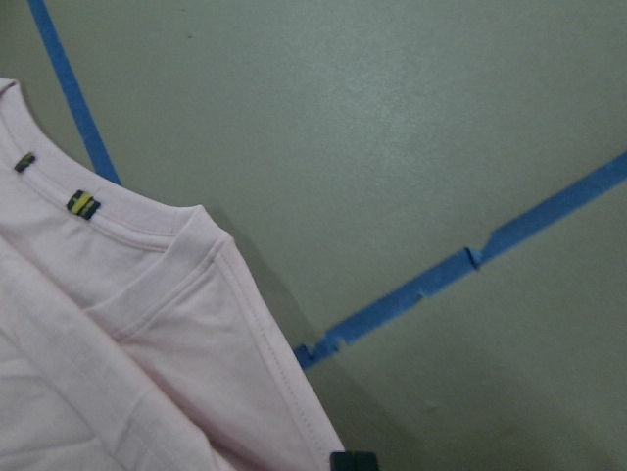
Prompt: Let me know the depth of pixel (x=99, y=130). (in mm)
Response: 248mm

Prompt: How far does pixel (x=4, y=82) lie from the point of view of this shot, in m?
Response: 0.273m

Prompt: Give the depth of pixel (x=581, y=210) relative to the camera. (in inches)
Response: 7.3in

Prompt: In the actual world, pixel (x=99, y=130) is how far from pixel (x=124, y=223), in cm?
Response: 6.1cm

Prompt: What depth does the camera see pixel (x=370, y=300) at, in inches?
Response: 7.5in

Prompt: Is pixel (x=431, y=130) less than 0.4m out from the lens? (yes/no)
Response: Yes

